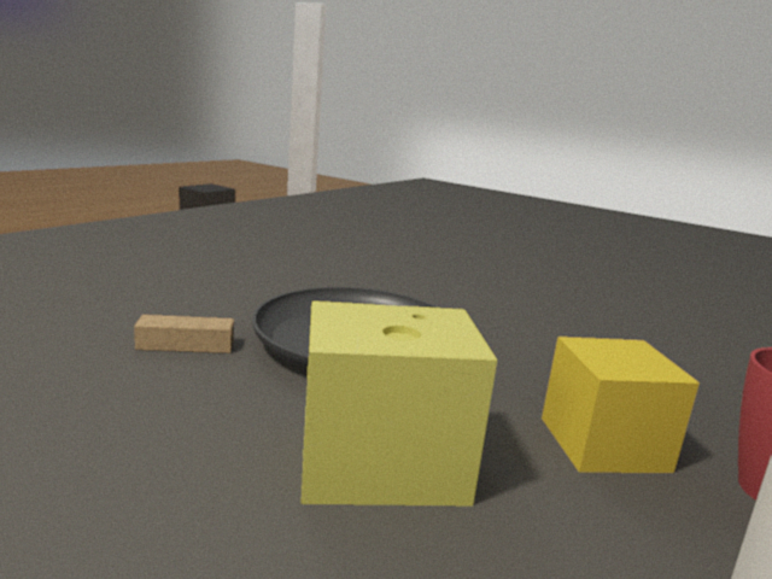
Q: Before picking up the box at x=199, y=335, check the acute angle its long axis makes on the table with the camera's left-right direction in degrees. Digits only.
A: 7
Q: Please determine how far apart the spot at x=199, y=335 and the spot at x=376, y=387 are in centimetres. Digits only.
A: 16.5
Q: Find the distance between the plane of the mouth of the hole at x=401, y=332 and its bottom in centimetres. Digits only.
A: 0.3
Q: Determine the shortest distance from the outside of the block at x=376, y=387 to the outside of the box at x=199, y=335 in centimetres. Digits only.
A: 9.3
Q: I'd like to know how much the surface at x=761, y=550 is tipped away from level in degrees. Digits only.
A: 90
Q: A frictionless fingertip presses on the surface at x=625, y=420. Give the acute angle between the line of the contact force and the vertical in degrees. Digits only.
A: 90
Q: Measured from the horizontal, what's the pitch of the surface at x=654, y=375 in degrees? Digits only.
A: 1
